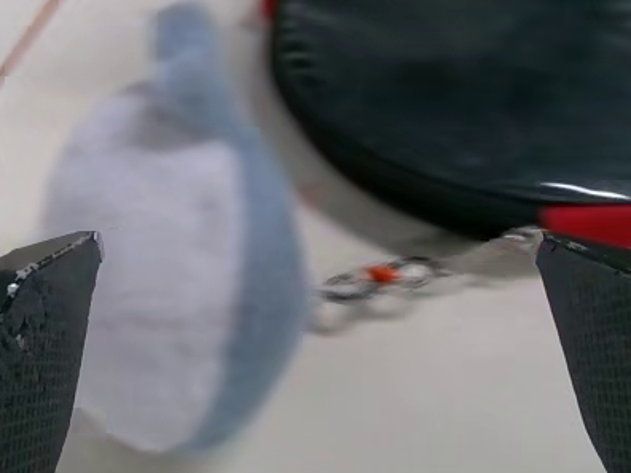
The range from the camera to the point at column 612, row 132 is 0.206 meters.
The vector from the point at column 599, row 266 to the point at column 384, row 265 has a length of 0.104 meters.
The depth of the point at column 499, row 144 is 0.203 meters.
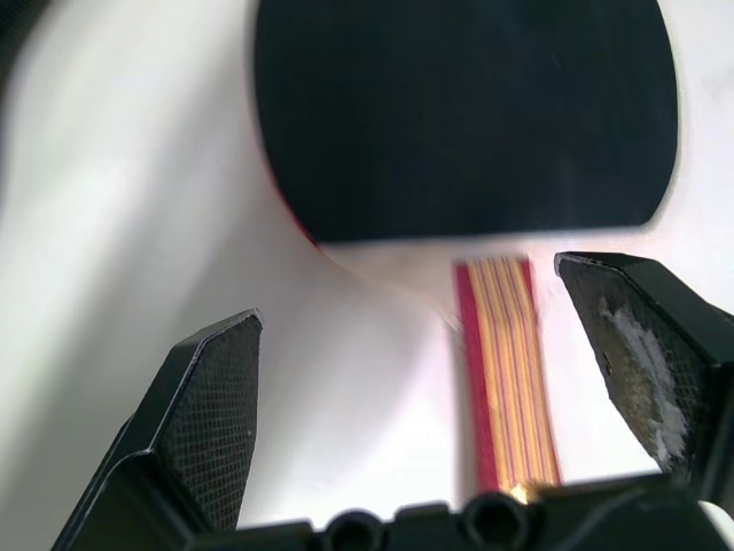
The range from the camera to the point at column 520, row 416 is 0.148 meters.
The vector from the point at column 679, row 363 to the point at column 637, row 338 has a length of 0.010 meters.
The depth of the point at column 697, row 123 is 0.193 meters.
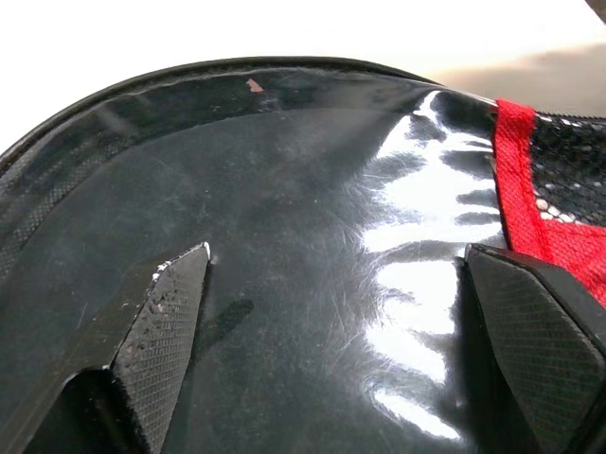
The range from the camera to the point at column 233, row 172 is 0.124 meters.
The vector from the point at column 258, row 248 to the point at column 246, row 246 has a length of 0.003 meters.
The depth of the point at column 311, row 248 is 0.109 meters.
